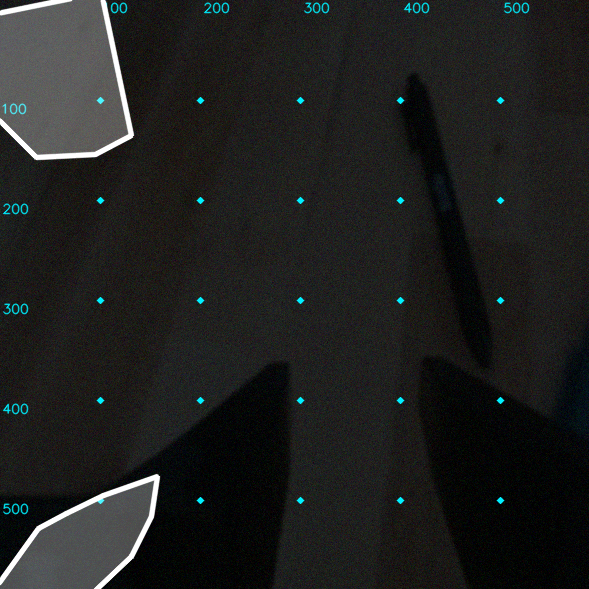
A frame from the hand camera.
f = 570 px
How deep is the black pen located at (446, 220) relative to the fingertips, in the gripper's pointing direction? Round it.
12 cm
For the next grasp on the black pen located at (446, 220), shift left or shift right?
right
